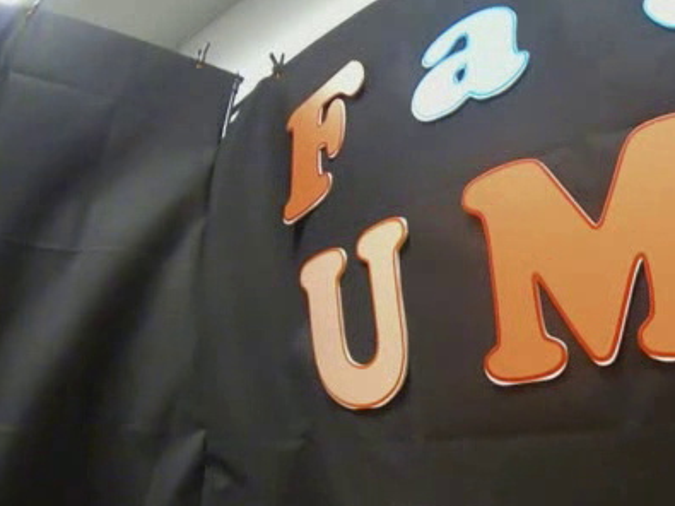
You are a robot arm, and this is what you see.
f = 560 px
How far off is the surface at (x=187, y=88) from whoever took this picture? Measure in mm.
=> 1390 mm.
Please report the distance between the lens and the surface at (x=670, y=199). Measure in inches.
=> 19.0 in.
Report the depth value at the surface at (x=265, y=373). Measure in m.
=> 1.065 m.
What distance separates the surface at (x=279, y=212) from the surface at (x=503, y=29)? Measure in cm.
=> 59.8 cm.
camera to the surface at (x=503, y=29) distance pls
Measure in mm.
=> 776 mm.
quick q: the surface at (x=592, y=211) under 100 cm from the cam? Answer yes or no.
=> Yes.
